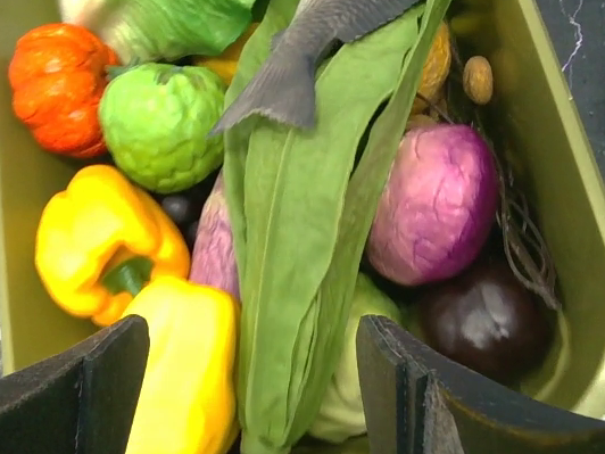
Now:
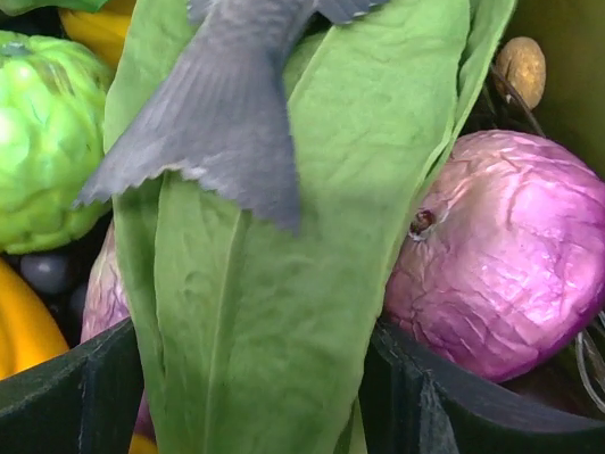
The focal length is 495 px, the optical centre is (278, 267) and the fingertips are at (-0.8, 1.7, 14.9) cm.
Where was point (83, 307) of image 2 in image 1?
[197, 229]
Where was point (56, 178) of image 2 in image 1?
[193, 133]
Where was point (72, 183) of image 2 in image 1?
[200, 137]
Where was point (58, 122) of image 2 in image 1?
[197, 103]
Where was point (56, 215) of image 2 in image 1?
[189, 158]
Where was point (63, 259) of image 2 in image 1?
[186, 202]
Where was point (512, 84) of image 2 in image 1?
[470, 82]
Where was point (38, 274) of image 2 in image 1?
[172, 209]
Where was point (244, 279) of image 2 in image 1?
[290, 166]
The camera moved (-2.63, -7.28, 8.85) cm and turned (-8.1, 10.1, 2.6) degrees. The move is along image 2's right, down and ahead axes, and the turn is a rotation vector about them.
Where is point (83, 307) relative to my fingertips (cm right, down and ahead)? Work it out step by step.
Same point in image 1: (197, 229)
Lens distortion: small
With the camera's turn undone = (197, 229) rotated by (8.1, -10.1, -2.6) degrees = (97, 160)
Disparity in y = 160 - 307 = -147 px
Pixels from centre = 160 - 267 = -107 px
Depth = (focal length · move down - pixels from centre · move ahead) / disparity = (495 · (-7.28) - (-107) · 8.85) / (-147) = (-3603.6 - (-946.95)) / (-147) = -2656.65 / (-147) = 18.1 cm
Right of the camera = (x - centre x) · depth / focal length = (83 - 278) · 18.1 / 495 = -7.1 cm
Down from the camera = (y - centre y) · depth / focal length = (307 - 267) · 18.1 / 495 = 1.5 cm
From the fingertips = (right, down, depth) - fingertips = (-7.1, 1.5, 18.1) - (-0.8, 1.7, 14.9) = (-6.3, -0.2, 3.2) cm
Would closing now pinch that exact spot? no
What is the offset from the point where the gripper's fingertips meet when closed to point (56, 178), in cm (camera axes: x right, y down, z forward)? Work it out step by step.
Same point in image 1: (193, 133)
Lens distortion: small
With the camera's turn undone = (193, 133) rotated by (8.1, -10.1, -2.6) degrees = (84, 52)
Disparity in y = 52 - 178 = -126 px
Pixels from centre = 52 - 267 = -215 px
Depth = (focal length · move down - pixels from centre · move ahead) / disparity = (495 · (-7.28) - (-215) · 8.85) / (-126) = (-3603.6 - (-1902.75)) / (-126) = -1700.85 / (-126) = 13.5 cm
Right of the camera = (x - centre x) · depth / focal length = (56 - 278) · 13.5 / 495 = -6.1 cm
Down from the camera = (y - centre y) · depth / focal length = (178 - 267) · 13.5 / 495 = -2.4 cm
From the fingertips = (right, down, depth) - fingertips = (-6.1, -2.4, 13.5) - (-0.8, 1.7, 14.9) = (-5.3, -4.1, -1.4) cm
Would closing now pinch that exact spot? no
